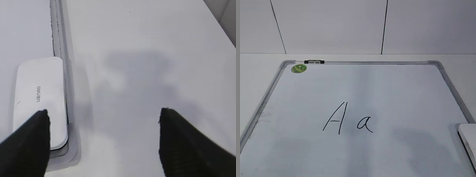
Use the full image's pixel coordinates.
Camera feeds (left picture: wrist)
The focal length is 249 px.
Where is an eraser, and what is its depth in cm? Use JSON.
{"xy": [39, 100], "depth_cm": 30.5}
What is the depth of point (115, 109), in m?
0.345
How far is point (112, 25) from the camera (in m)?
0.444
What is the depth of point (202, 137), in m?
0.092
